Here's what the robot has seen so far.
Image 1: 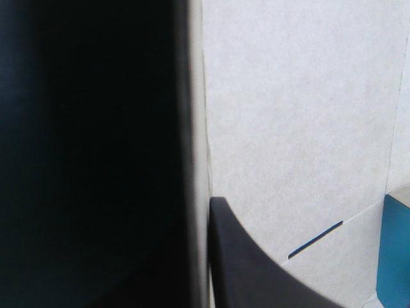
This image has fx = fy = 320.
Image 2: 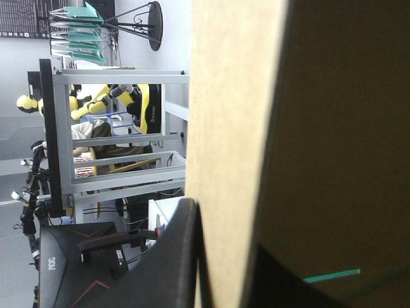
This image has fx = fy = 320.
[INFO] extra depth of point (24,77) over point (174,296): 4059 mm
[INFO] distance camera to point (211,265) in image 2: 86 mm
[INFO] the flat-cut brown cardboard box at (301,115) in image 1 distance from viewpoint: 181 mm
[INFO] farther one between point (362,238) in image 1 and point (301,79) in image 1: point (362,238) in image 1
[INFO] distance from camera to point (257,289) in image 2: 63 mm
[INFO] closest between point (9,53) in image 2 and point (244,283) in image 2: point (244,283) in image 2
